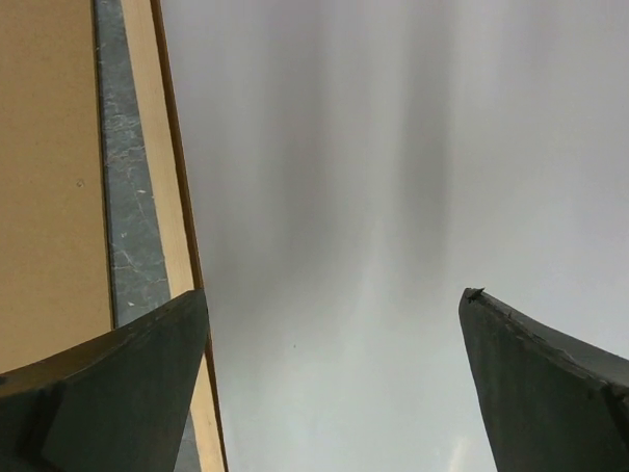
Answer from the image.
- For alignment with the brown backing board at 4,284, is a left correction of the hand required?
- Yes.
- How much more must the gripper move forward for its fingers to be level with the brown backing board at 4,284 (meters)? A rough figure will do.
- Approx. 0.08 m.
